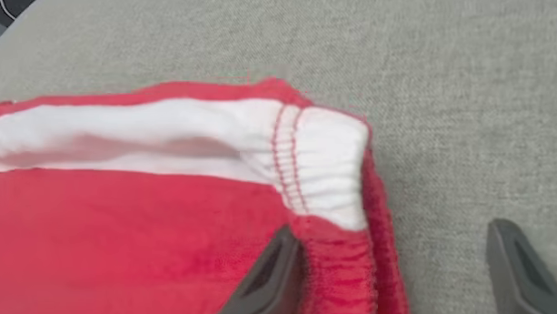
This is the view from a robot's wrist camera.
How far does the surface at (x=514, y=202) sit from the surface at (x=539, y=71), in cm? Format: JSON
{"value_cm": 3.4}
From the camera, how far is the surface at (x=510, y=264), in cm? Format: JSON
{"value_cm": 7.5}
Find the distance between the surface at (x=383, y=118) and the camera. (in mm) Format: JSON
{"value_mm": 123}
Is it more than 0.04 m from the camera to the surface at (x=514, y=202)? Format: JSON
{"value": true}
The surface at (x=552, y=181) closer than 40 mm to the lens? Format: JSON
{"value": false}
